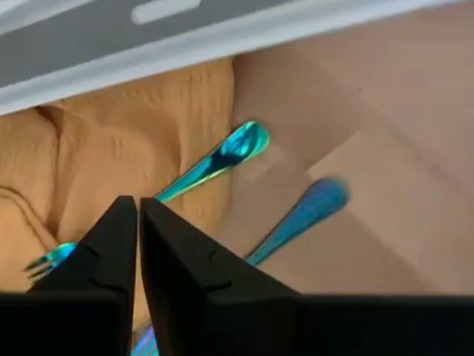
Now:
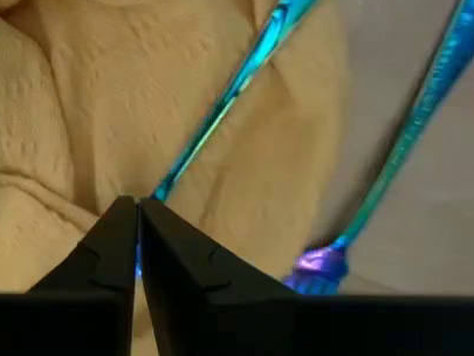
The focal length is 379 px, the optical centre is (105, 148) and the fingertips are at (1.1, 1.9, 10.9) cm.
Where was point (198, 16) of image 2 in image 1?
[146, 157]
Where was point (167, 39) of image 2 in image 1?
[129, 156]
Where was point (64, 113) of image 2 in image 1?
[57, 170]
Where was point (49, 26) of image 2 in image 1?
[65, 121]
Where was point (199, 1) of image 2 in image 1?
[150, 150]
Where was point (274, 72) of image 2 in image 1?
[180, 201]
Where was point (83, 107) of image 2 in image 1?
[71, 168]
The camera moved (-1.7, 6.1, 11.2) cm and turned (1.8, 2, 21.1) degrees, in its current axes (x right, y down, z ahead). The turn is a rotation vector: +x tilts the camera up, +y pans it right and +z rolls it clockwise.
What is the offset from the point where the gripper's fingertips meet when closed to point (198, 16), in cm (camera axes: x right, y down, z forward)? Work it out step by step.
In image 1: (146, 157)
Lens distortion: small
Without the rotation = (146, 157) rotated by (-1.8, -2, -21.1) degrees = (136, 156)
Disparity in y = 156 − 16 = 140 px
Pixels from centre = 156 − 148 = 8 px
Depth = (focal length × move down − pixels from centre × move ahead) ÷ disparity = (379 × 6.1 − 8 × 11.2) ÷ 140 = (2311.9 − 89.6) ÷ 140 = 2222.3 ÷ 140 = 15.9 cm
Right of the camera = (x − centre x) × depth ÷ focal length = (198 − 105) × 15.9 ÷ 379 = 3.9 cm
Down from the camera = (y − centre y) × depth ÷ focal length = (16 − 148) × 15.9 ÷ 379 = -5.5 cm
Offset = (right, down, depth) − fingertips = (3.9, -5.5, 15.9) − (1.1, 1.9, 10.9) = (2.8, -7.4, 5.0) cm
Between the fingers? no
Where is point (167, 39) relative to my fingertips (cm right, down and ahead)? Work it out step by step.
In image 1: (129, 156)
Lens distortion: small
Without the rotation = (129, 156) rotated by (-1.8, -2, -21.1) degrees = (119, 161)
Disparity in y = 161 − 39 = 122 px
Pixels from centre = 161 − 148 = 13 px
Depth = (focal length × move down − pixels from centre × move ahead) ÷ disparity = (379 × 6.1 − 13 × 11.2) ÷ 122 = (2311.9 − 145.6) ÷ 122 = 2166.3 ÷ 122 = 17.8 cm
Right of the camera = (x − centre x) × depth ÷ focal length = (167 − 105) × 17.8 ÷ 379 = 2.9 cm
Down from the camera = (y − centre y) × depth ÷ focal length = (39 − 148) × 17.8 ÷ 379 = -5.1 cm
Offset = (right, down, depth) − fingertips = (2.9, -5.1, 17.8) − (1.1, 1.9, 10.9) = (1.8, -7.0, 6.9) cm
Between the fingers? no
